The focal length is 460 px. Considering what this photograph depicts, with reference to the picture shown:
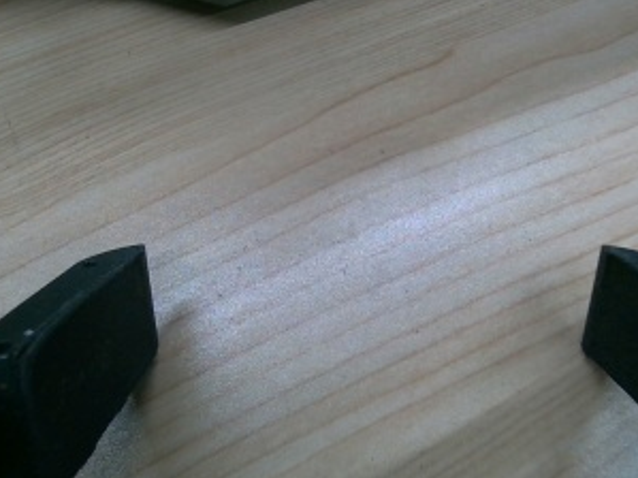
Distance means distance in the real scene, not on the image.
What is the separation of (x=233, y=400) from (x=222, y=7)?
0.12 meters

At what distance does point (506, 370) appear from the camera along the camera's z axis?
97 mm

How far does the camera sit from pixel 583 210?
0.11 metres

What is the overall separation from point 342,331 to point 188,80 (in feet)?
0.28

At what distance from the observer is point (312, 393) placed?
0.10m

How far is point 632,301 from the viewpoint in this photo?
2.94 inches

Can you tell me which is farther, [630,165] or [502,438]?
[630,165]

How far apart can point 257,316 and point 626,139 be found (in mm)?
107

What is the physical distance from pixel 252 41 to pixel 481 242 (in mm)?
89

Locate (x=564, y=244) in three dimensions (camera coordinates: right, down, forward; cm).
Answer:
(5.8, 0.1, 10.9)

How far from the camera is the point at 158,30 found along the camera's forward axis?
5.56 inches

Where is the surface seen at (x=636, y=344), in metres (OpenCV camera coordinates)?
(0.052, 0.017, 0.075)

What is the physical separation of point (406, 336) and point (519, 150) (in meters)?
0.06

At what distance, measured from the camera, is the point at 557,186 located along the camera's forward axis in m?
0.12

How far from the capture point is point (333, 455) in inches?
3.53

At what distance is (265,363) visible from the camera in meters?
0.10

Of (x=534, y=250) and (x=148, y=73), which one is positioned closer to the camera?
(x=534, y=250)

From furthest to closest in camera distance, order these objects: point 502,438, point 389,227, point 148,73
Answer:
point 148,73 > point 389,227 > point 502,438

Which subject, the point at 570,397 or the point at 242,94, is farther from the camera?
the point at 242,94

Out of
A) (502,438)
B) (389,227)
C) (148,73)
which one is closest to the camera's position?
(502,438)

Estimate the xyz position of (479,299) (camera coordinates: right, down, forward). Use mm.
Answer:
(36, 14, 103)

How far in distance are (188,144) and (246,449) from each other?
0.250ft

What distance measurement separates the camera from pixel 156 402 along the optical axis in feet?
0.31
